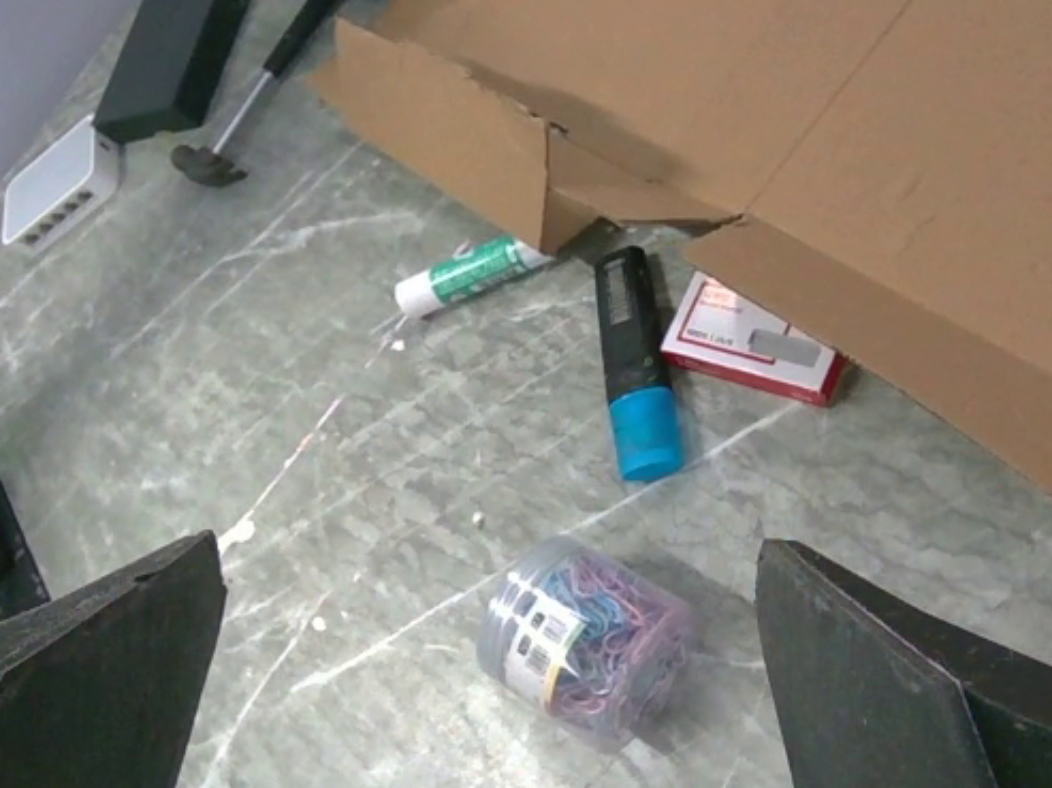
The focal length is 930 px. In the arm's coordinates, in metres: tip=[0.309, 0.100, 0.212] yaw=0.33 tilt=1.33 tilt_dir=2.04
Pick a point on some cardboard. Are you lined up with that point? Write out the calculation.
Cardboard: at (1031, 150)
Where the gripper would land if lowered vertically: (812, 719)
Gap right in the picture ≈ 0.107 m
Gap up in the picture ≈ 0.194 m
Picture right, in the arm's axes = (cos(yaw), sin(yaw)) = (cos(0.33), sin(0.33)) = (0.946, 0.324)
Picture up, in the arm's axes = (-sin(yaw), cos(yaw)) = (-0.324, 0.946)
Move = gap right × picture right + gap up × picture up = 0.107 × (0.946, 0.324) + 0.194 × (-0.324, 0.946) = (0.038, 0.218) m
New position = tip + move = (0.309, 0.100) + (0.038, 0.218) = (0.347, 0.318) m
Length of the move = √(0.038² + 0.218²) = 0.221 m
Lined up (within 0.02 m)? 0.221 ≥ 0.02, so no
